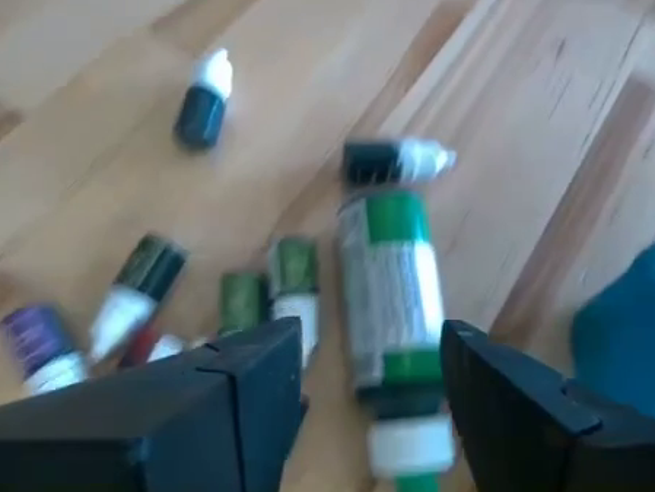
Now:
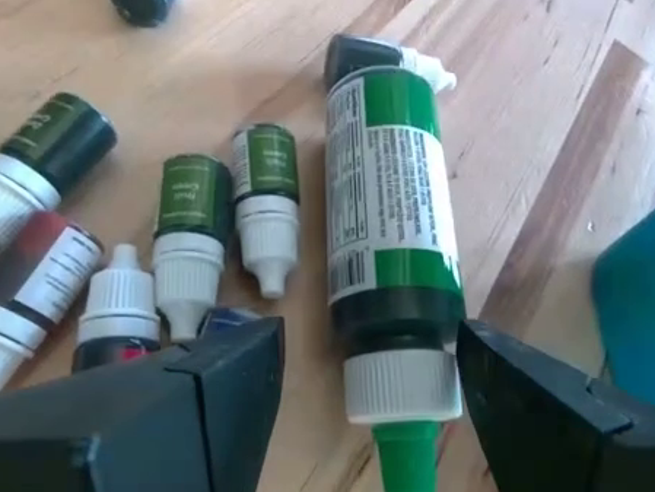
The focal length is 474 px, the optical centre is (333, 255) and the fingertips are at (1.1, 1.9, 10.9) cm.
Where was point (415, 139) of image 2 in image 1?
[408, 251]
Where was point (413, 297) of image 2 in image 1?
[412, 381]
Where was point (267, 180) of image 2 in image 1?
[294, 282]
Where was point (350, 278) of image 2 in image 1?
[365, 369]
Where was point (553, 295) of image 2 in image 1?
[540, 341]
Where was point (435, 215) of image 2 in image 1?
[425, 313]
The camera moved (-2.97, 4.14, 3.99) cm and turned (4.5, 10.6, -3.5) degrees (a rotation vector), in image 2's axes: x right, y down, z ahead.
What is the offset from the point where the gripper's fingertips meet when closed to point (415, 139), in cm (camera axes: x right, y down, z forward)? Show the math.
Same point in image 1: (408, 251)
Lens distortion: small
Corrected for the turn = (408, 251) rotated by (-4.5, -10.6, 3.5) degrees = (319, 290)
Disparity in y = 290 - 139 = 151 px
Pixels from centre = 290 - 255 = 35 px
Depth = (focal length * move down - pixels from centre * move ahead) / disparity = (474 * 4.14 - 35 * 3.99) / 151 = (1962.36 - 139.65) / 151 = 1822.71 / 151 = 12.1 cm
Right of the camera = (x - centre x) * depth / focal length = (415 - 333) * 12.1 / 474 = 2.1 cm
Down from the camera = (y - centre y) * depth / focal length = (139 - 255) * 12.1 / 474 = -3.0 cm
From the fingertips = (right, down, depth) - fingertips = (2.1, -3.0, 12.1) - (1.1, 1.9, 10.9) = (1.0, -4.9, 1.2) cm
Would closing now pinch that exact spot? no
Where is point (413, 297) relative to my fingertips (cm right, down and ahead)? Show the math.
Same point in image 1: (412, 381)
Lens distortion: small
Corrected for the turn = (412, 381) rotated by (-4.5, -10.6, 3.5) degrees = (315, 422)
Disparity in y = 422 - 297 = 125 px
Pixels from centre = 422 - 255 = 167 px
Depth = (focal length * move down - pixels from centre * move ahead) / disparity = (474 * 4.14 - 167 * 3.99) / 125 = (1962.36 - 666.33) / 125 = 1296.03 / 125 = 10.4 cm
Right of the camera = (x - centre x) * depth / focal length = (413 - 333) * 10.4 / 474 = 1.8 cm
Down from the camera = (y - centre y) * depth / focal length = (297 - 255) * 10.4 / 474 = 0.9 cm
From the fingertips = (right, down, depth) - fingertips = (1.8, 0.9, 10.4) - (1.1, 1.9, 10.9) = (0.7, -1.0, -0.5) cm
Would closing now pinch that exact spot? maybe
